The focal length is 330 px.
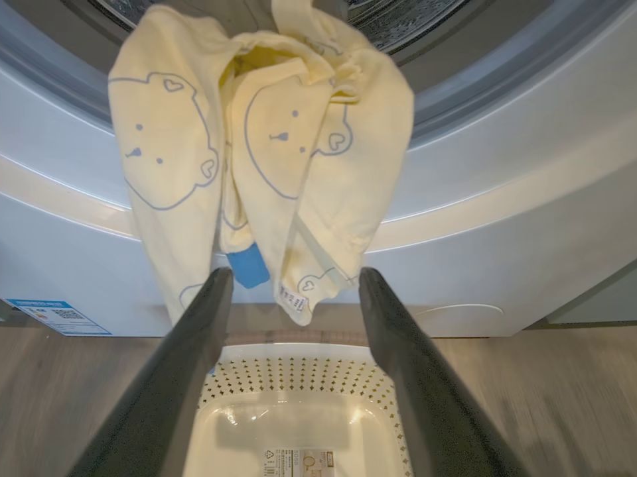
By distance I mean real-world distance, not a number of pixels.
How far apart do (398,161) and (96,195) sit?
0.196 metres

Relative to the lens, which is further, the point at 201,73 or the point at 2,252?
the point at 2,252

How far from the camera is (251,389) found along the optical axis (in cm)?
39.0

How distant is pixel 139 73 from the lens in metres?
0.148

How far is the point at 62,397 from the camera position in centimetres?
40.2

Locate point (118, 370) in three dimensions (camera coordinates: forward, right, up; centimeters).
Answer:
(42.4, -27.3, -18.2)

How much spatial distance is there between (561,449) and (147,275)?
1.682ft

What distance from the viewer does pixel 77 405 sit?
1.303ft

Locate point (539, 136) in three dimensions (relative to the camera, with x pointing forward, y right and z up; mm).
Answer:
(182, 123, 56)

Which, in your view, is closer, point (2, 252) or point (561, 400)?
point (2, 252)

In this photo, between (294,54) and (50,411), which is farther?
(50,411)

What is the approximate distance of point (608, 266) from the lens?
28.4 cm

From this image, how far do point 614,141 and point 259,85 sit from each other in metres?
0.193

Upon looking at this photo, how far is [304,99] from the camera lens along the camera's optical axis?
0.525 feet

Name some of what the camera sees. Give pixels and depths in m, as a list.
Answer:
- clothes (272, 165): 0.164 m
- small blue label (57, 317): 0.357 m

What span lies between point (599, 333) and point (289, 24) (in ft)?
1.944

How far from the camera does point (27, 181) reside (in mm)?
186

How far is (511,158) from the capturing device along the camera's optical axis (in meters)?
0.194
